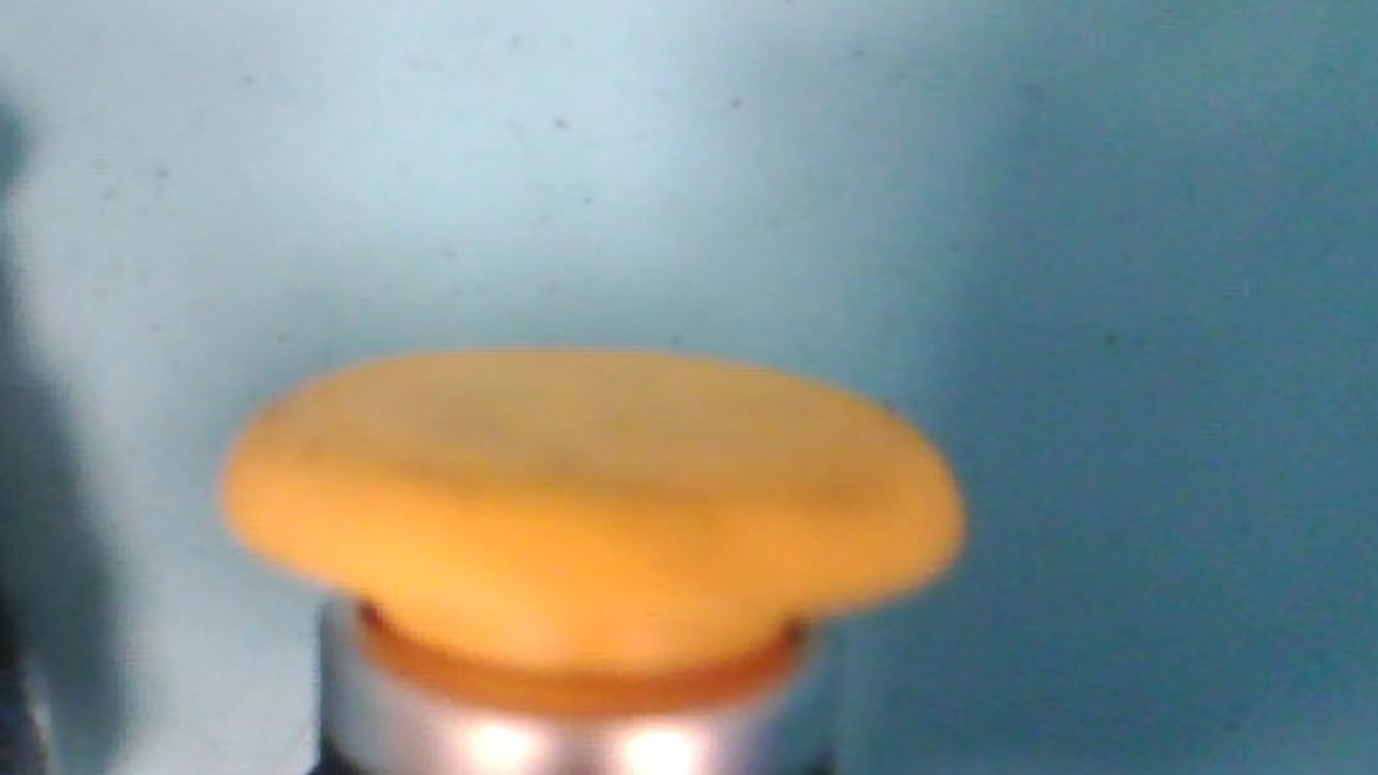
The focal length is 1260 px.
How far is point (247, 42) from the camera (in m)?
0.158
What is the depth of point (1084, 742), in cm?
15.0
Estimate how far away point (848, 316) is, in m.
0.152
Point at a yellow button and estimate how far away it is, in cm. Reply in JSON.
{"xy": [601, 511], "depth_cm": 8.6}
